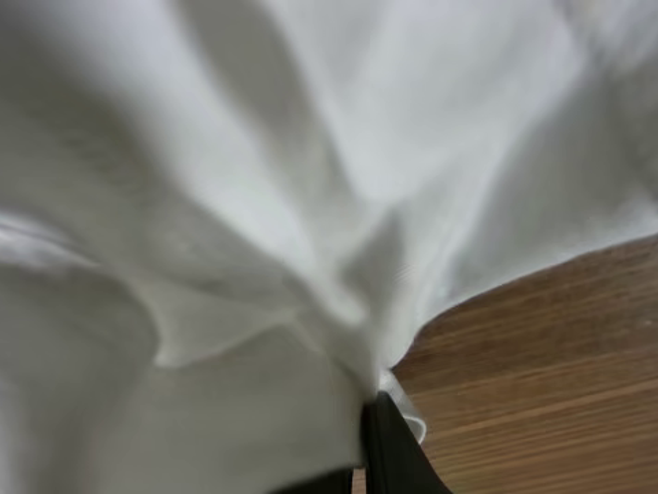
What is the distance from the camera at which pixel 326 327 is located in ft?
0.296

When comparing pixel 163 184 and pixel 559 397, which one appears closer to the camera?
pixel 163 184

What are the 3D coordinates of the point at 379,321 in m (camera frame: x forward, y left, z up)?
(0.088, -0.010, -0.015)

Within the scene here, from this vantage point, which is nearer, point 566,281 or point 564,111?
point 564,111

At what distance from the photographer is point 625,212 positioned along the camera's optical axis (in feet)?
0.227

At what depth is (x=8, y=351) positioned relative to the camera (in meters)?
0.096

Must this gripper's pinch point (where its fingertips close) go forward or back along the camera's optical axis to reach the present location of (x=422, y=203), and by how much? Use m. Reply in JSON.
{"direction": "back", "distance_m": 0.024}

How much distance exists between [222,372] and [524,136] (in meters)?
0.078

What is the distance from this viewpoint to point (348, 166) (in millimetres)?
66

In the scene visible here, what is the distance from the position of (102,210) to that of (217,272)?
0.068 ft

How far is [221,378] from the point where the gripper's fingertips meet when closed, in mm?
33

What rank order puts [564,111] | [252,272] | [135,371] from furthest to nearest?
[135,371] → [252,272] → [564,111]

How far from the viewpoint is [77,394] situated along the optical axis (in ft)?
0.347

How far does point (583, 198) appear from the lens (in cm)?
6.8

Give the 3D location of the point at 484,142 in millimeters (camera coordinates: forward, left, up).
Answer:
(62, -23, 15)

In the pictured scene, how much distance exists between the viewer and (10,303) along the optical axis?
86 millimetres

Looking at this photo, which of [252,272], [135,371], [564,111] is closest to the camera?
[564,111]

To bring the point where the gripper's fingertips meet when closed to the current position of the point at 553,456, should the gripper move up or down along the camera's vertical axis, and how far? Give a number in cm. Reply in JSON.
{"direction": "down", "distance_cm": 3.2}

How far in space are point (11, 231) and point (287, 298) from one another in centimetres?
4.6

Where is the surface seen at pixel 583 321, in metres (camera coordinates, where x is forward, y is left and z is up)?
(0.090, -0.054, -0.016)

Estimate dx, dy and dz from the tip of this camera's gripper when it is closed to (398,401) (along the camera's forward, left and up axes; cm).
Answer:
(1.7, -1.0, -0.5)

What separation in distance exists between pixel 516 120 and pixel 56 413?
0.387 feet

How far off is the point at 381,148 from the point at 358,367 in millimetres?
54

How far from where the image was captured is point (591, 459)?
136mm

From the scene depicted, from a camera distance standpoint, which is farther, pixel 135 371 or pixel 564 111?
pixel 135 371

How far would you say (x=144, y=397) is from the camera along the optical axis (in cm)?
10.6

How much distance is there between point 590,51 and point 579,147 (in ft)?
0.046
